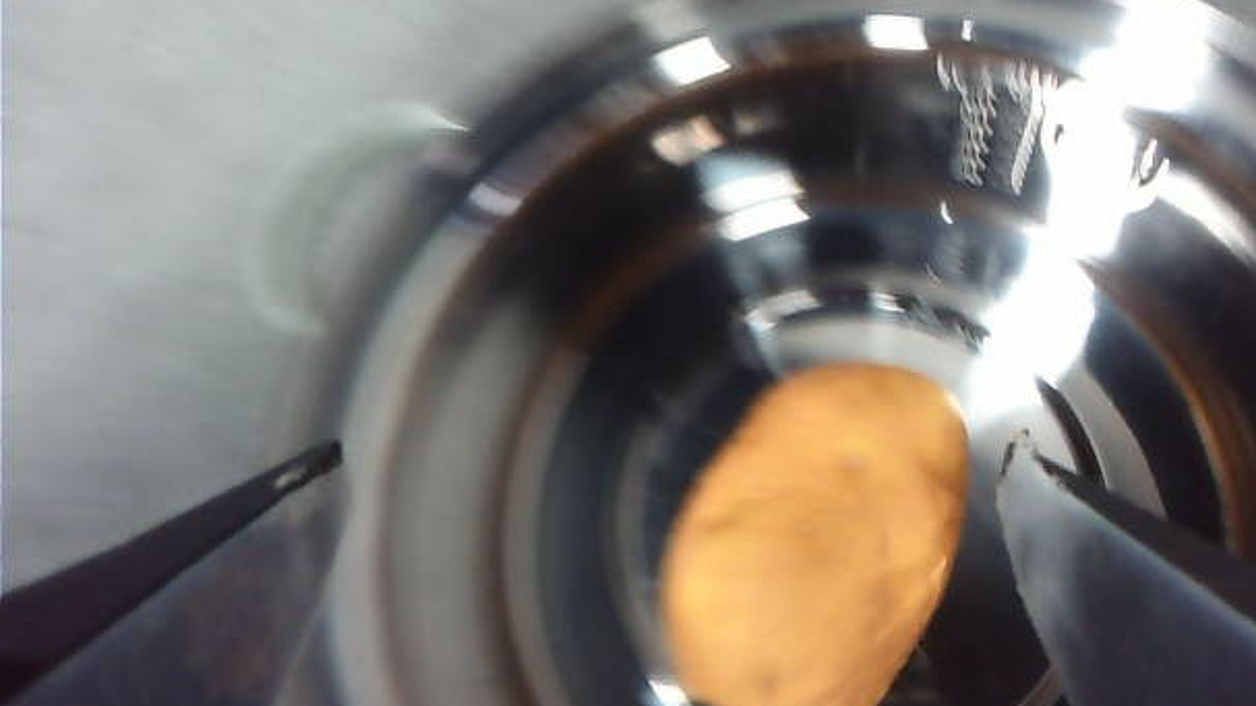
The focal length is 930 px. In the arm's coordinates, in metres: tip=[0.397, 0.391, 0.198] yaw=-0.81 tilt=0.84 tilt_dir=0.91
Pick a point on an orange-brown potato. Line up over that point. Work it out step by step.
Orange-brown potato: at (812, 549)
Going straight down, the gripper lands at: (729, 560)
Offset right in the image: about 0.018 m
Offset up in the image: about 0.001 m
Image right, in the arm's axes = (cos(yaw), sin(yaw)) = (cos(-0.81), sin(-0.81)) = (0.689, -0.724)
Image up, in the arm's axes = (-sin(yaw), cos(yaw)) = (0.724, 0.689)
Move = offset right * image right + offset up * image up = 0.018 * (0.689, -0.724) + 0.001 * (0.724, 0.689) = (0.013, -0.012) m
Goal = tip + move = (0.397, 0.391) + (0.013, -0.012) = (0.410, 0.379) m
Distance to move = sqrt(0.013^2 + (-0.012)^2) = 0.018 m
Lined up before the move (within 0.02 m)? 0.018 < 0.02, so yes
